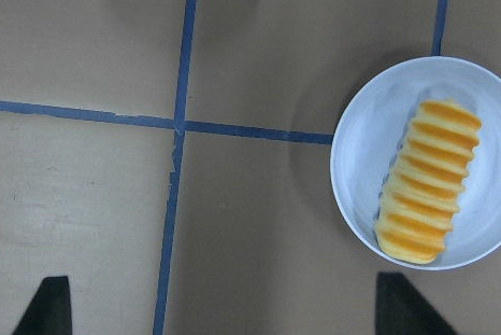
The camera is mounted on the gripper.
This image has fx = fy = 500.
real length of the bread (mm)? Reply in plain English.
Answer: Looks like 151mm.
How far into the scene is the plate at (368, 135), counting from the camera (mm)? Reply in plain English.
Answer: Approximately 486mm.
How far away does the bread sit from the point where this was shot (mm)? Reply in plain English.
Answer: I'd estimate 447mm.
